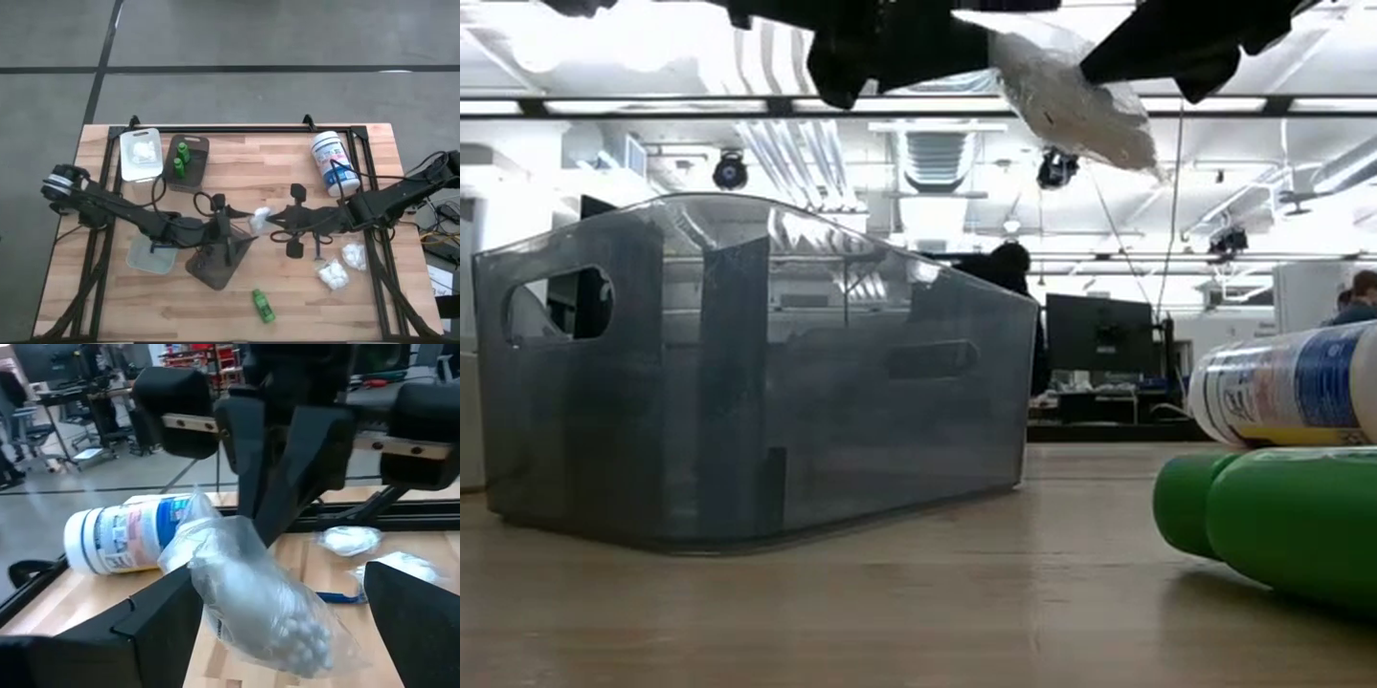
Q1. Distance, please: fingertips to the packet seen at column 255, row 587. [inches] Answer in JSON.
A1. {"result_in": 0.5}

